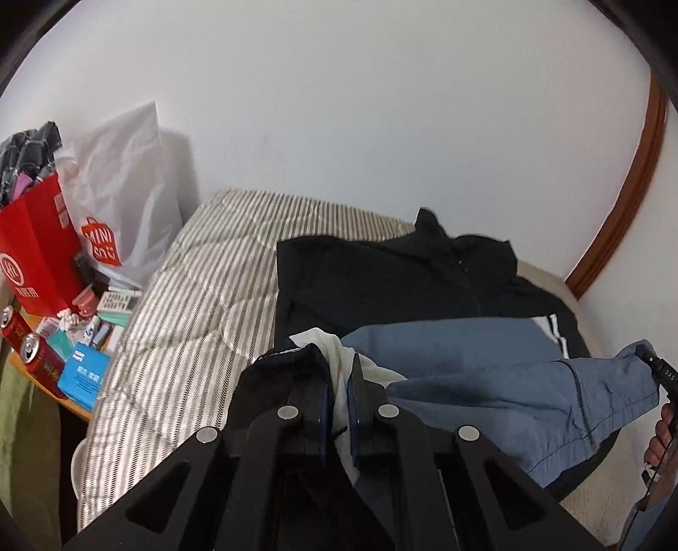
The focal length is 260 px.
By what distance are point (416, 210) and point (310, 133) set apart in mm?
227

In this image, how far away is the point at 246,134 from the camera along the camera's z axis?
1.086ft

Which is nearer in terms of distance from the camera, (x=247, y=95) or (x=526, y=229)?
(x=247, y=95)

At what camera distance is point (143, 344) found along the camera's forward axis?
0.182m

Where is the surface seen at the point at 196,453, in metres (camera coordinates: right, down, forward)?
(-0.039, 0.045, 0.055)

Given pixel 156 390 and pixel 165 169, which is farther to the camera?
pixel 165 169

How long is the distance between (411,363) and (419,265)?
0.551 feet

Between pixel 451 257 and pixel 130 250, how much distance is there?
1.698 feet

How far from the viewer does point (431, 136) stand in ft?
1.112

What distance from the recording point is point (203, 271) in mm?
256

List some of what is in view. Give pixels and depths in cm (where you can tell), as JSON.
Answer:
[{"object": "side table", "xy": [76, 407]}, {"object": "jacket", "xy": [382, 280], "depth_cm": 29.0}, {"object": "wall", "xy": [339, 106], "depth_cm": 31.0}, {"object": "red bag", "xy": [34, 254]}, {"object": "striped bed", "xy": [191, 305], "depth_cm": 22.4}, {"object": "white bag", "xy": [123, 191], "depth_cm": 26.3}]

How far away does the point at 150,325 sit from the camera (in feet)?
0.644

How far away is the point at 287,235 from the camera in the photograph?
0.333 meters

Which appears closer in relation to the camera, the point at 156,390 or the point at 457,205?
the point at 156,390

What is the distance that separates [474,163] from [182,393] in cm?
51.2

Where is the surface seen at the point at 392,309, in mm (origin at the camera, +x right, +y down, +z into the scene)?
(60, 17, 267)

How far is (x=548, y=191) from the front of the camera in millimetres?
383

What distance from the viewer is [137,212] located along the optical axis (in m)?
0.304
